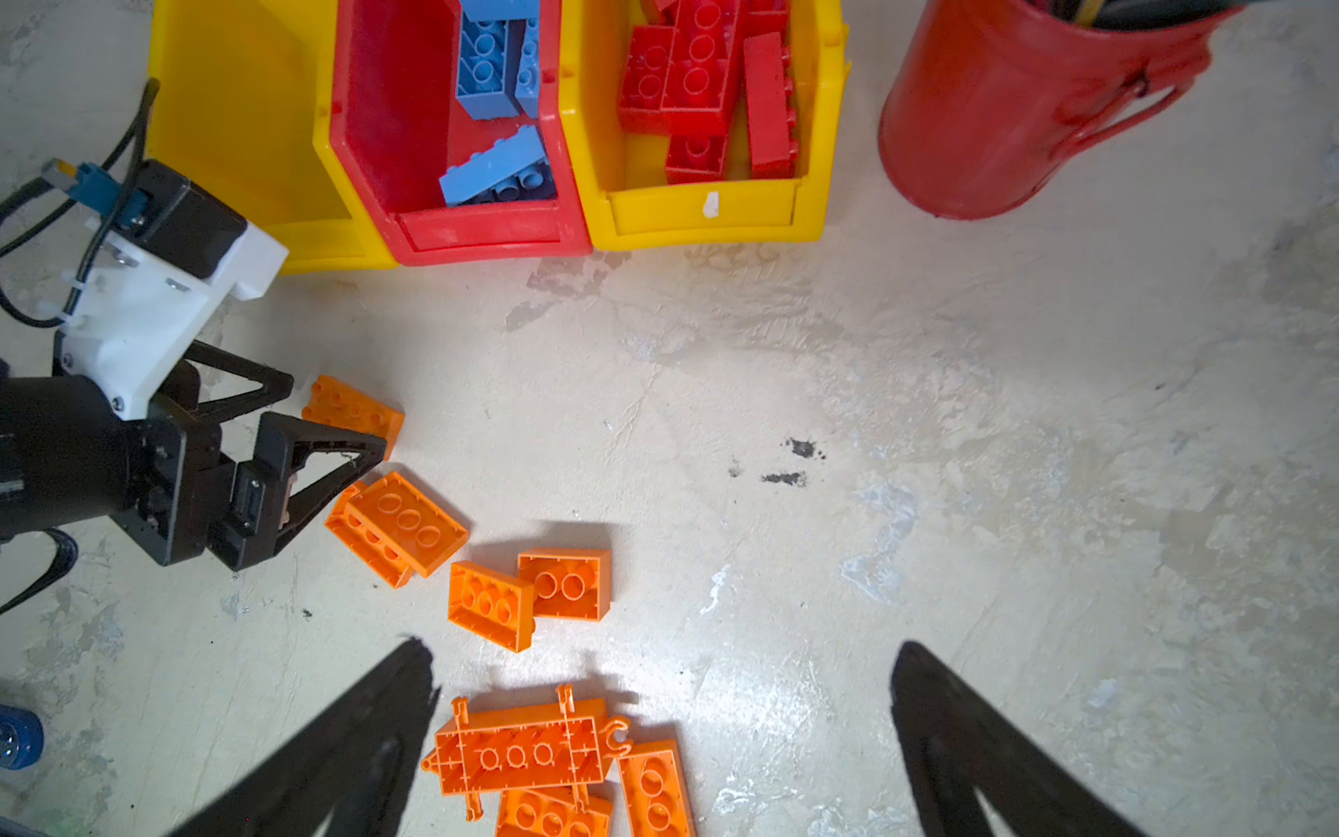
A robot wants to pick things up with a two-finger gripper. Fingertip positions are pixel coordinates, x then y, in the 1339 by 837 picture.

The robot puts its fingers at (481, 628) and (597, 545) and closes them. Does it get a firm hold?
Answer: No

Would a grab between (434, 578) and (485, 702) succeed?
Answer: No

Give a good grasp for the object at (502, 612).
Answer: [[526, 667], [549, 508]]

